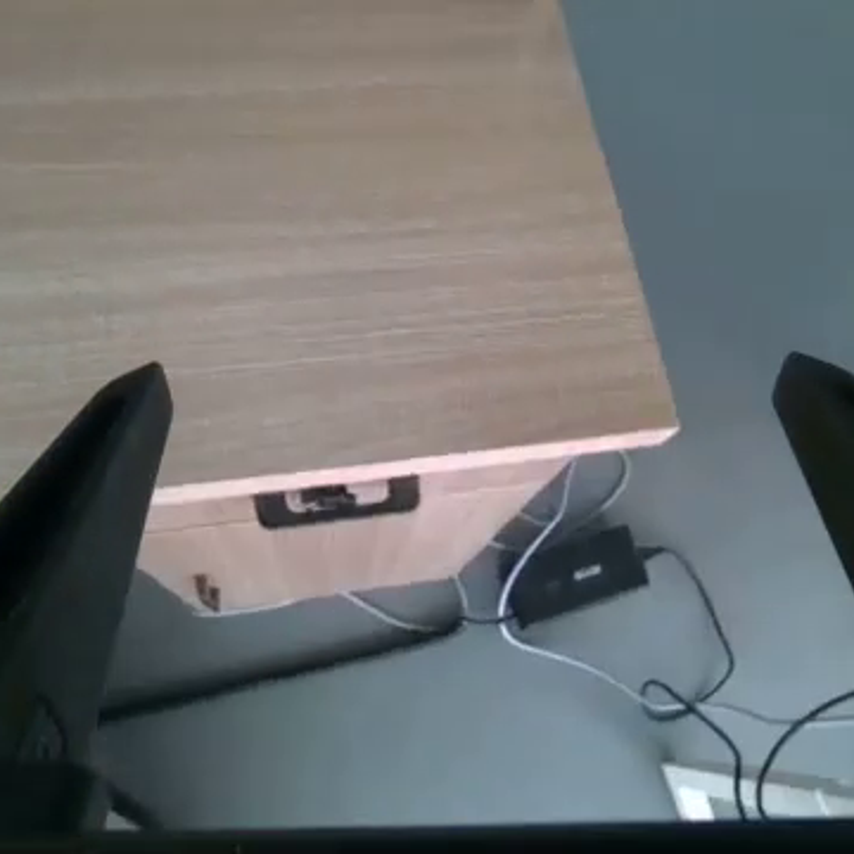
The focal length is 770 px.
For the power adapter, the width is 9.6cm.
